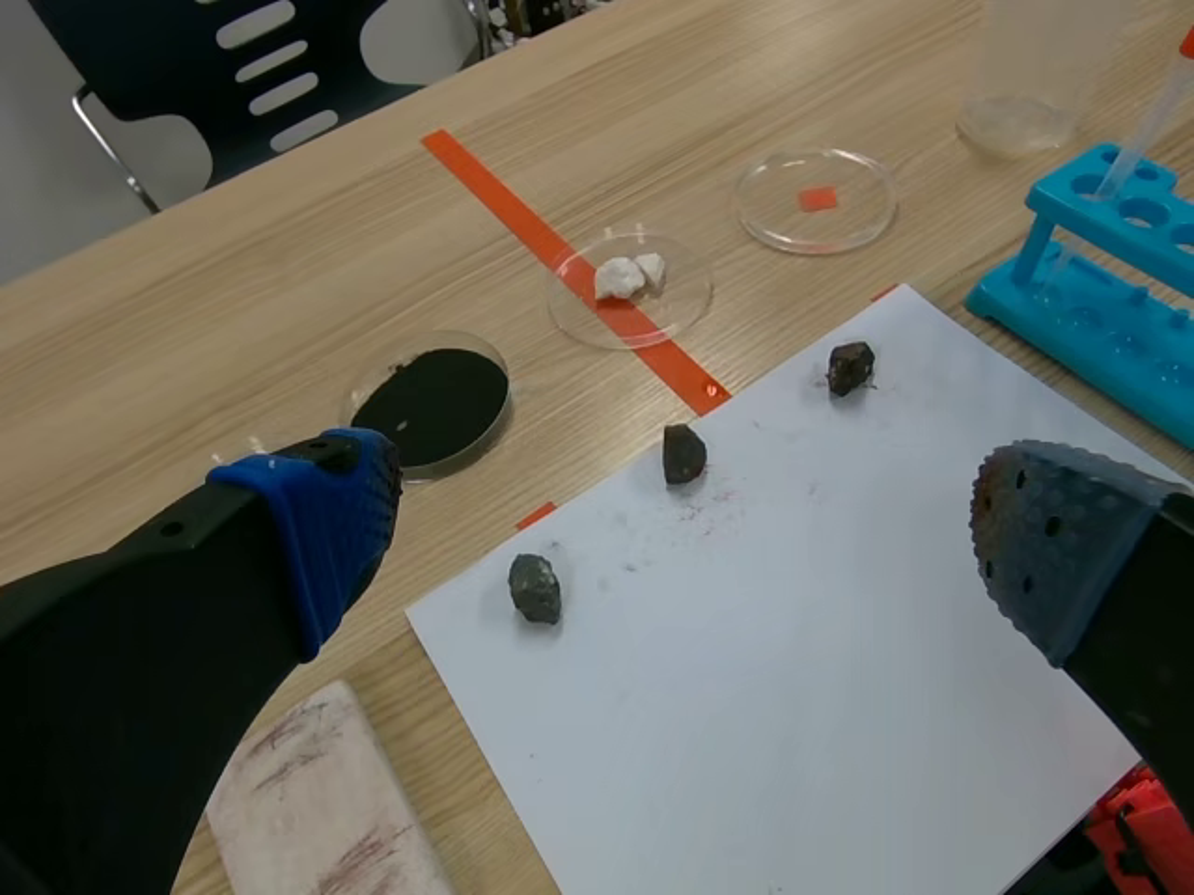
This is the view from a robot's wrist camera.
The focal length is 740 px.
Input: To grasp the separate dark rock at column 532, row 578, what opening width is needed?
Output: About 1.9 centimeters across.
